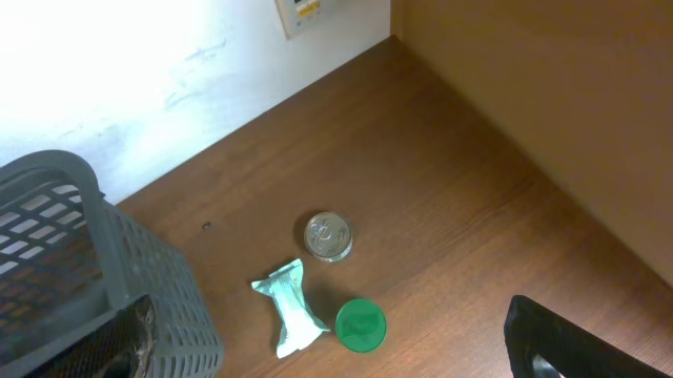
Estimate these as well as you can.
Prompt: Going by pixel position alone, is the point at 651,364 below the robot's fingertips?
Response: yes

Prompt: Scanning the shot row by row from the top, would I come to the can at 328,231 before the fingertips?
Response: yes

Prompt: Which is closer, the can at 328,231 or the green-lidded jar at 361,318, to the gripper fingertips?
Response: the green-lidded jar

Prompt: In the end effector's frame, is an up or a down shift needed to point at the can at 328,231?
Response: down

